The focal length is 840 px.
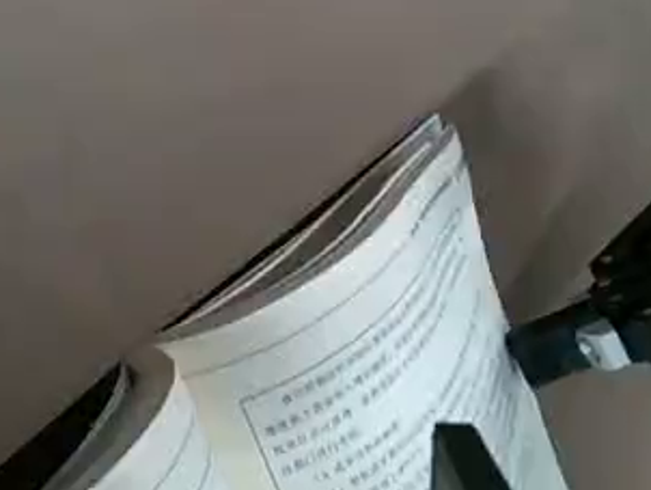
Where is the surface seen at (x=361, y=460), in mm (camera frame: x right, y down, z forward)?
(10, 62, 254)

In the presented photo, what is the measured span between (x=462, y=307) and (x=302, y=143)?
8.2 centimetres

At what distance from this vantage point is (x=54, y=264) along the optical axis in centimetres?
21.1

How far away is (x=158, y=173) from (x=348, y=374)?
80 millimetres

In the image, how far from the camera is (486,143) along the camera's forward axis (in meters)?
0.37

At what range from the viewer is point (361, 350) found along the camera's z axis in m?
0.25

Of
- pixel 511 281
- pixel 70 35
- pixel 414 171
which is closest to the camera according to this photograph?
pixel 70 35

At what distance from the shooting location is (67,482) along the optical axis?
17.9 cm

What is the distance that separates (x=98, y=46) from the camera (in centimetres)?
22.1

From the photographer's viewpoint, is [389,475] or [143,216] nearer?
[143,216]

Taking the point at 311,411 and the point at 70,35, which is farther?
the point at 311,411

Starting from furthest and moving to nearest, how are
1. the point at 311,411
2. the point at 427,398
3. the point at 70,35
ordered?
the point at 427,398
the point at 311,411
the point at 70,35

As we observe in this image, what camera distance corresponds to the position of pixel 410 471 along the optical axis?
0.27 meters

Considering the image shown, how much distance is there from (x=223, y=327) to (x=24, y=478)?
63 mm

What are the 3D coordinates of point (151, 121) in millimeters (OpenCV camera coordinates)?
(-50, -35, 235)

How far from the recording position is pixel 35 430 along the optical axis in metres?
0.21

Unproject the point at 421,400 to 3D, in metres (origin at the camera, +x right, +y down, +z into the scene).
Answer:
(0.029, 0.047, 0.269)

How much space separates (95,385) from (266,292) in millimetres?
54

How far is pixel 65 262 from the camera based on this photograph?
21.3 cm

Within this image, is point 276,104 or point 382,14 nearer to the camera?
point 276,104

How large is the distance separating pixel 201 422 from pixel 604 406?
0.913ft

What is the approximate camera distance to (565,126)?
0.43 m

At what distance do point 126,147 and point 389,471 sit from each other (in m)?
0.12
